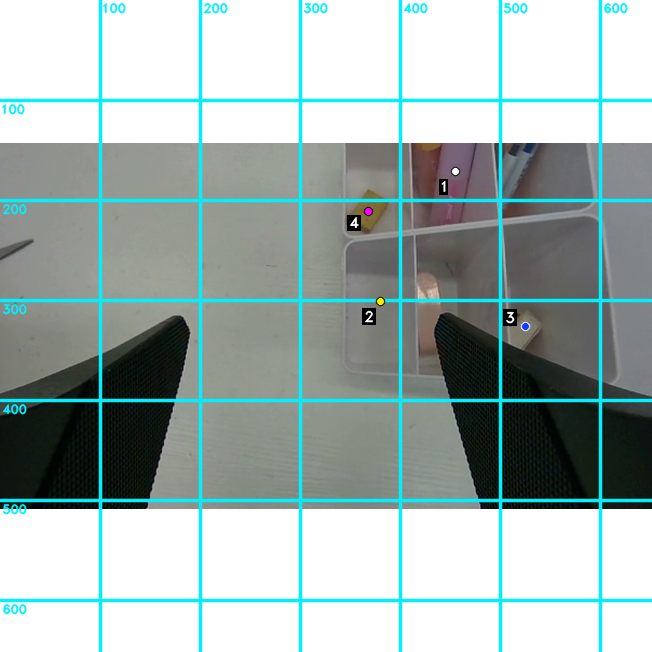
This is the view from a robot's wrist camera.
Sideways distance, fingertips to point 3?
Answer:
right by 152 millimetres
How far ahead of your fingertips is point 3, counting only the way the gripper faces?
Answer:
about 78 millimetres
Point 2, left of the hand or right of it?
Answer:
right
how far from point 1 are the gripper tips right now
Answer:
about 216 millimetres
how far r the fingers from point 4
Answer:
about 236 millimetres
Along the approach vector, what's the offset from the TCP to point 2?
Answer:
about 129 millimetres
